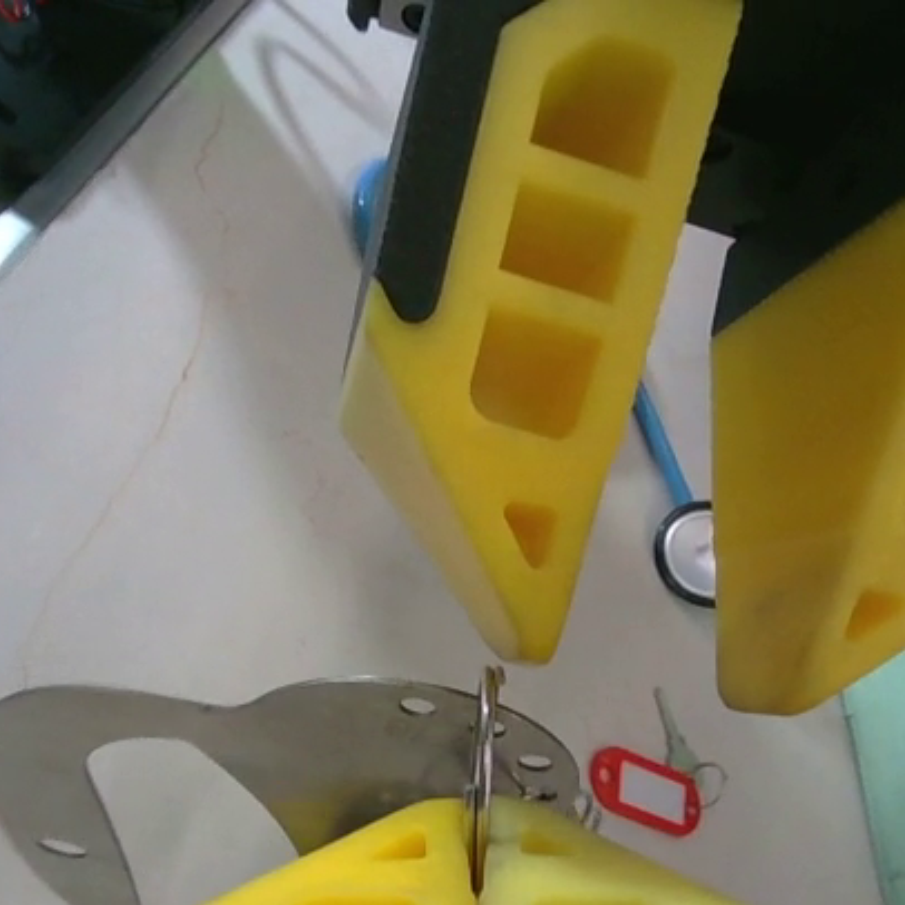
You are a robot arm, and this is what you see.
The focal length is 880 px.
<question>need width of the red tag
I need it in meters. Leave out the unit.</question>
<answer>0.022</answer>
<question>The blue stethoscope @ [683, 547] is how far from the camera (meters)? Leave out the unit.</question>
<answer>0.359</answer>
